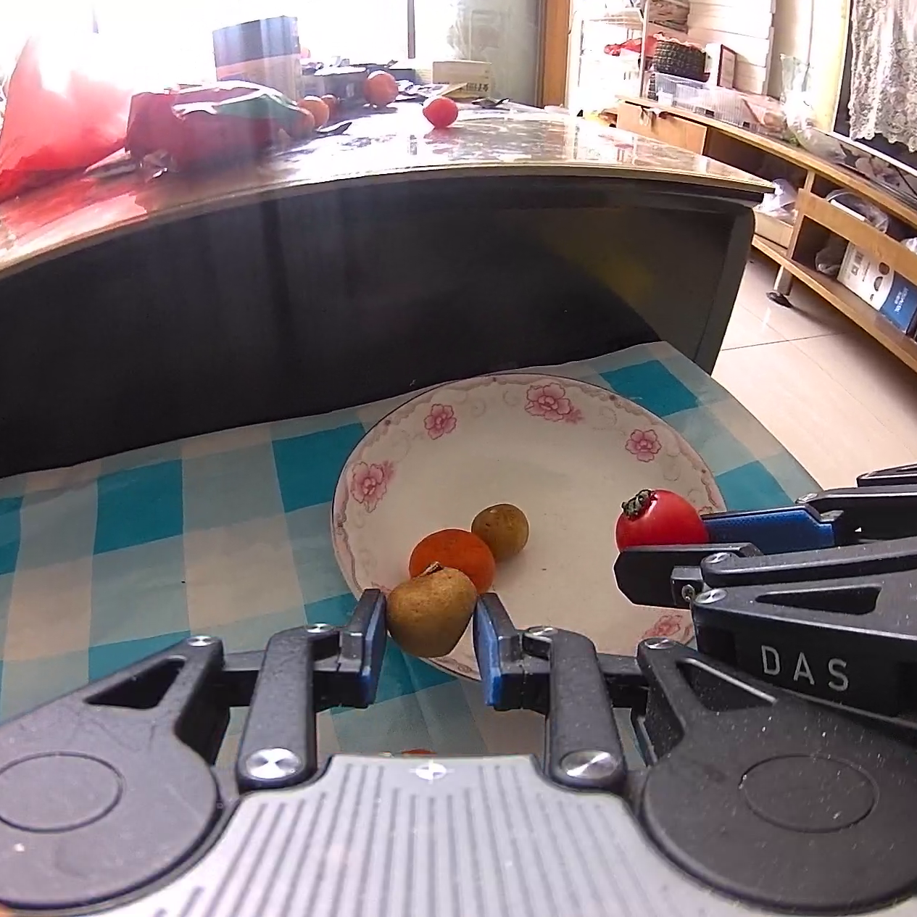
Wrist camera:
(1) Which is closest to the camera between the red bag located at (x=68, y=100) and the small brown pear-like fruit located at (x=430, y=607)?
[A] the small brown pear-like fruit
[B] the red bag
Solution: A
(2) Would you mind estimating how wide the small brown pear-like fruit located at (x=430, y=607) is?
[A] 0.6 centimeters
[B] 1.1 centimeters
[C] 2.2 centimeters
[D] 0.3 centimeters
Solution: C
(3) What's the distance from my viewpoint to the white flowered plate?
[A] 6.0 centimeters
[B] 2.7 centimeters
[C] 13.2 centimeters
[D] 28.8 centimeters
Solution: D
